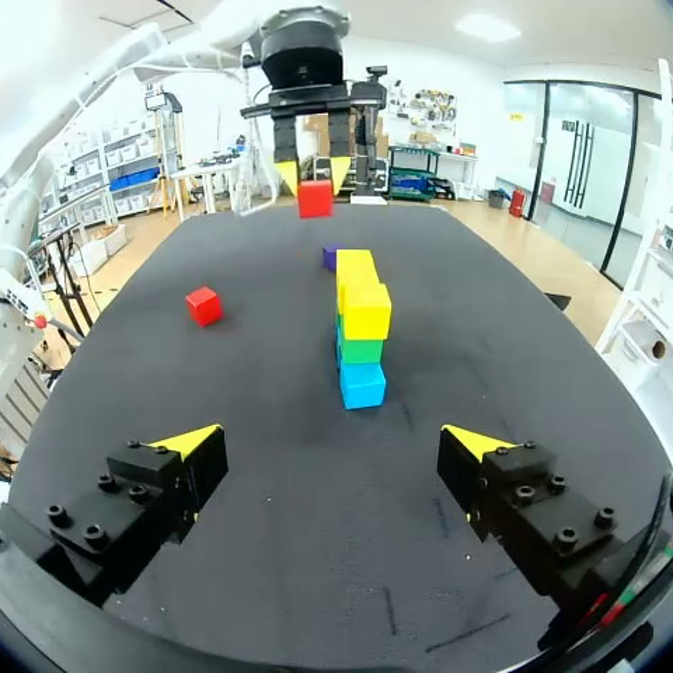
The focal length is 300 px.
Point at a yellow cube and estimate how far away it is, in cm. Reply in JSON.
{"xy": [366, 304], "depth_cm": 19.4}
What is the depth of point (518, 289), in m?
0.401
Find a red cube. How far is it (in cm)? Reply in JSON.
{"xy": [204, 304], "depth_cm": 30.1}
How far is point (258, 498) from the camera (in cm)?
16.8
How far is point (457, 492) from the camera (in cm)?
8.3
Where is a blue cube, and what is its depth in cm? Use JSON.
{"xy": [363, 382], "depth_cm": 21.9}
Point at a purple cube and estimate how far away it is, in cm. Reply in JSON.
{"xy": [328, 251], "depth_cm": 40.4}
